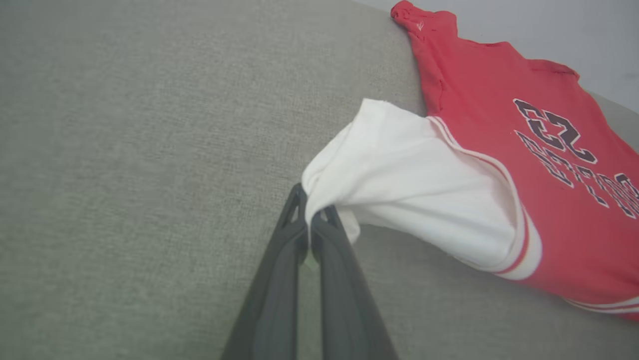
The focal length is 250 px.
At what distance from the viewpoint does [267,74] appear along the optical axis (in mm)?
215

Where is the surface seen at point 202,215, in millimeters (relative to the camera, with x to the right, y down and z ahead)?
(-70, 27, 144)

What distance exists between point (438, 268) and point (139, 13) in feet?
1.144

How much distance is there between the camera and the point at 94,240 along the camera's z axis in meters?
0.128

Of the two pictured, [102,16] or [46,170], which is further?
[102,16]

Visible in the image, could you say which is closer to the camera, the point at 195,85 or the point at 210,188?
the point at 210,188

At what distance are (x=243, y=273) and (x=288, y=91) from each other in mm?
146

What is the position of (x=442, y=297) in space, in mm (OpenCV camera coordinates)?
(79, 82, 155)

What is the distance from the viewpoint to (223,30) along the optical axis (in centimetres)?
23.9

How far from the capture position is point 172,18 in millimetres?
237

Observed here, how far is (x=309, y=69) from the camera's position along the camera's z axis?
0.756ft

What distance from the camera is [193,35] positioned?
22.7 centimetres

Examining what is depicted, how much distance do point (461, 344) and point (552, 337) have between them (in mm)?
78

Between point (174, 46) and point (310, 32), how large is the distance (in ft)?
0.451

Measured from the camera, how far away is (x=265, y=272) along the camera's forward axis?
0.207 ft

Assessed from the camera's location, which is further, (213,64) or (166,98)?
(213,64)

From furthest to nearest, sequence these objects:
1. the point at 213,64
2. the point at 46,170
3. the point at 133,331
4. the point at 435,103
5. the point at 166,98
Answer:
the point at 435,103
the point at 213,64
the point at 166,98
the point at 46,170
the point at 133,331

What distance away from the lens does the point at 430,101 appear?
237 mm

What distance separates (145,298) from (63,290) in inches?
1.66

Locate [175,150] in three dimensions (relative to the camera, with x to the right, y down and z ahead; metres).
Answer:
(-0.096, -0.014, 0.161)

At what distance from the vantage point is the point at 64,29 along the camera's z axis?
20.8cm

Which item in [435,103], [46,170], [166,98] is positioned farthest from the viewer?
[435,103]

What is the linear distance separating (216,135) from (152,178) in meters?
0.049
